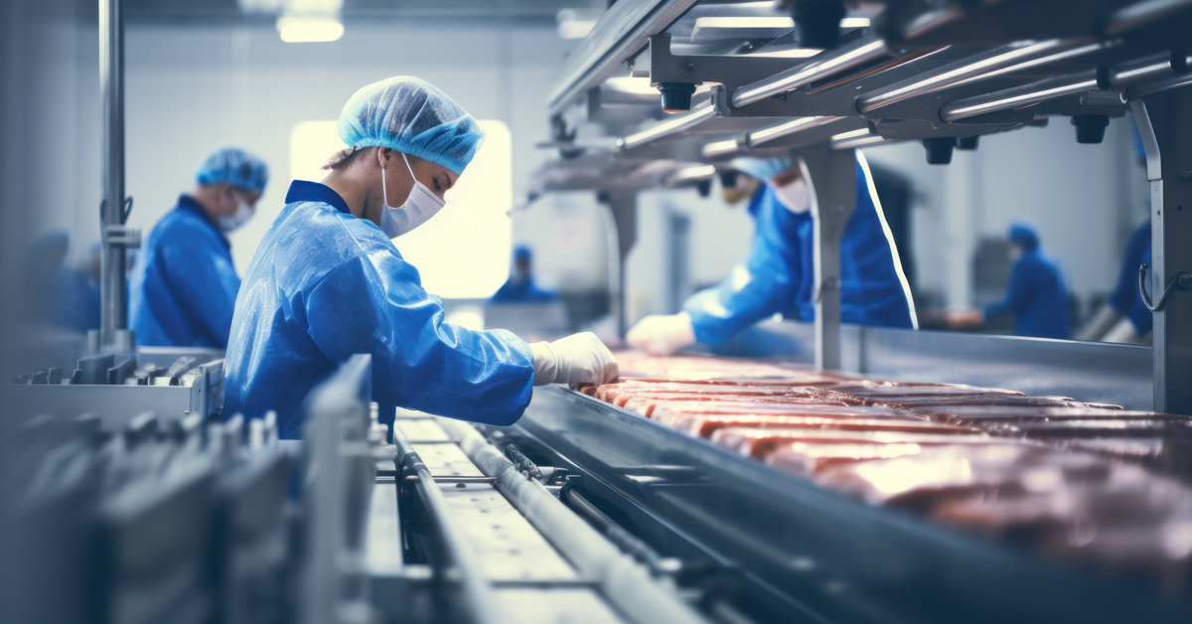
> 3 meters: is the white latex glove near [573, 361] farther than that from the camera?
no
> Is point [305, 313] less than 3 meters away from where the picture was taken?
yes
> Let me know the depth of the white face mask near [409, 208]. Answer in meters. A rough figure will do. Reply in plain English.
The white face mask near [409, 208] lies at roughly 1.8 meters from the camera.
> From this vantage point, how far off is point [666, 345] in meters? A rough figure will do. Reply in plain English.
The camera is separated from point [666, 345] by 2.5 meters.
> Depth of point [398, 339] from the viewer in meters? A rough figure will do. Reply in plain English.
The scene depth at point [398, 339] is 1.5 meters.
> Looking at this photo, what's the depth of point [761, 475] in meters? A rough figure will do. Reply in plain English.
By my estimate, point [761, 475] is 1.2 meters from the camera.
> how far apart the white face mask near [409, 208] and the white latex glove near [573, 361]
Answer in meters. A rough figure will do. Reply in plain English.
A straight line from the white face mask near [409, 208] to the white latex glove near [573, 361] would be 0.4 meters long.
